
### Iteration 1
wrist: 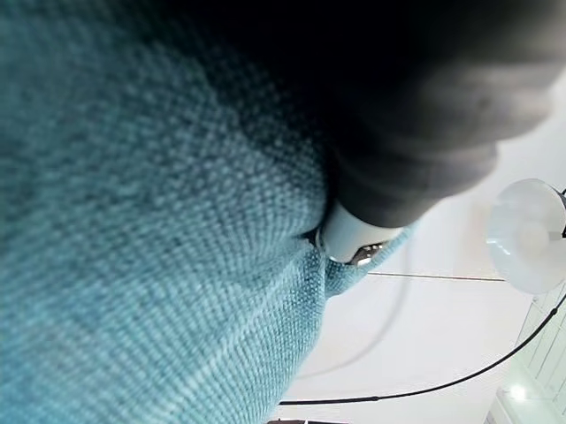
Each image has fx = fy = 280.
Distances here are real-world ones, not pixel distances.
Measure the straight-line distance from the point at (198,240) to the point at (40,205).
29 millimetres.
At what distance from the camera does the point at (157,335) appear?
72 millimetres.

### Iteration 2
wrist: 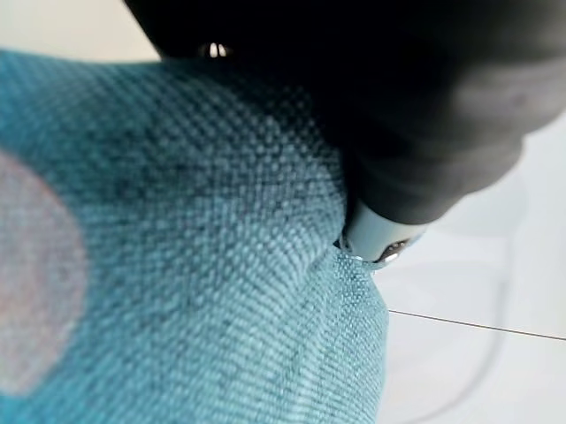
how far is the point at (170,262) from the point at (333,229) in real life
43 millimetres.
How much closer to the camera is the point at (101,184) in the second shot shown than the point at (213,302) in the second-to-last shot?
24 millimetres.
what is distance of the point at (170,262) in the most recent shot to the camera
57 millimetres.
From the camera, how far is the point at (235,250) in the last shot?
62 millimetres.
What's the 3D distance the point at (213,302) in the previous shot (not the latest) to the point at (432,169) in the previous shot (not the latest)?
68 millimetres.
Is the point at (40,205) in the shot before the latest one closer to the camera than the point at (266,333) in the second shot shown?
Yes.
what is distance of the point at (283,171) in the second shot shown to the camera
65 millimetres.
